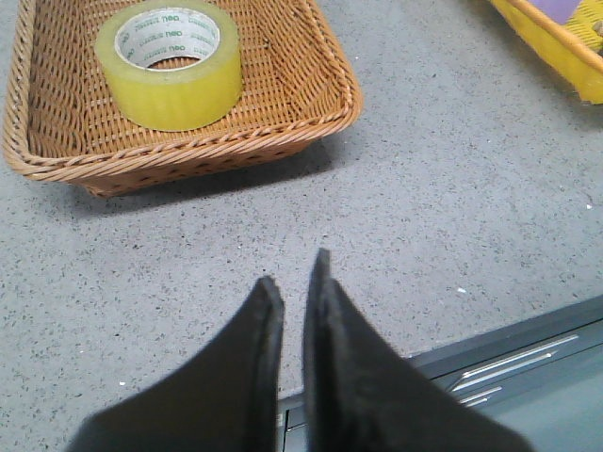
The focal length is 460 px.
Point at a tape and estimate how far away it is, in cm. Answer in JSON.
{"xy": [187, 98], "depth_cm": 35.3}
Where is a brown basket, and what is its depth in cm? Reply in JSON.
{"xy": [68, 136], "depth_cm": 35.7}
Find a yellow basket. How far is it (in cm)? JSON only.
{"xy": [568, 46], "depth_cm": 38.5}
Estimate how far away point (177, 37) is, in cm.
41.0
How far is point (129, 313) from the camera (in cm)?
30.4
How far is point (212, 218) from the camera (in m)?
0.35
